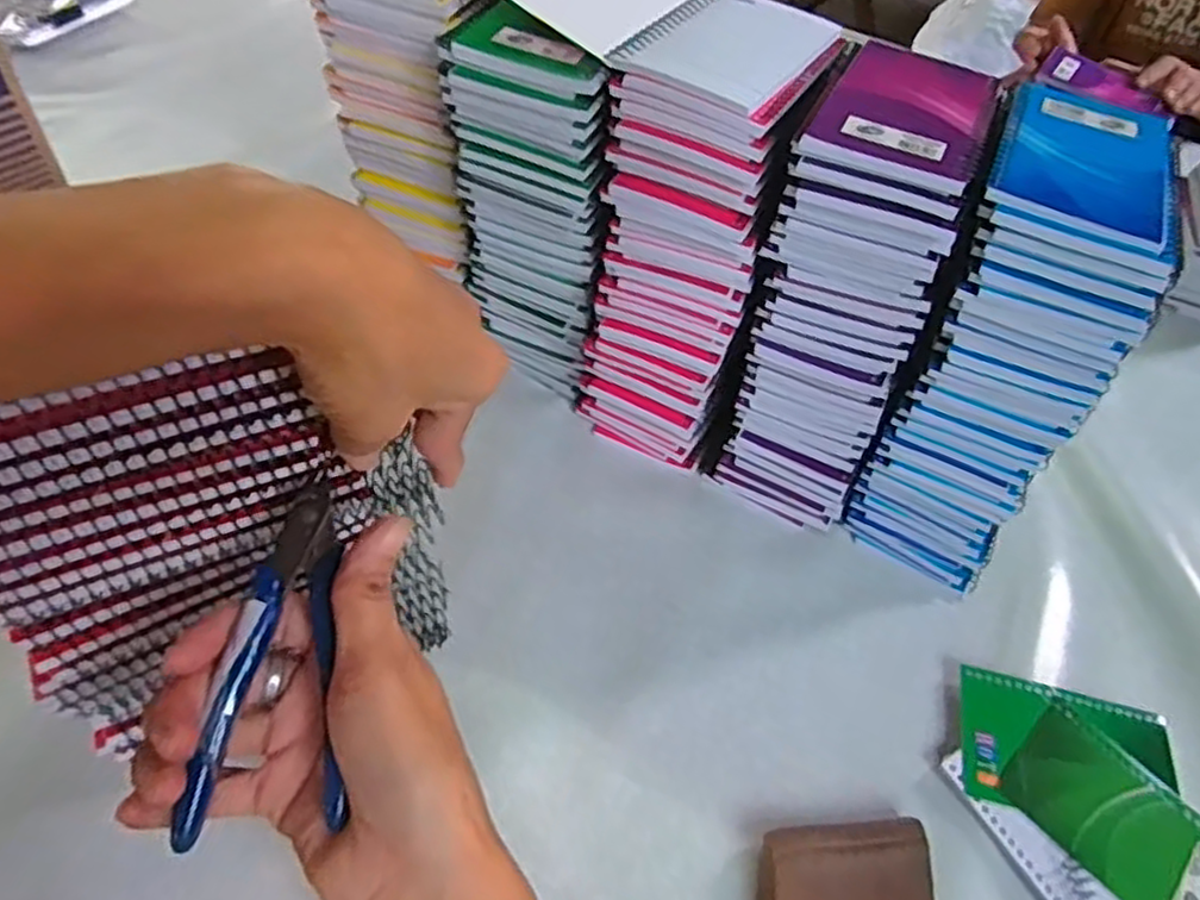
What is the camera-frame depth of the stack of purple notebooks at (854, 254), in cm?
51.9
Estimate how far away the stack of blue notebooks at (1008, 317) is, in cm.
50.3
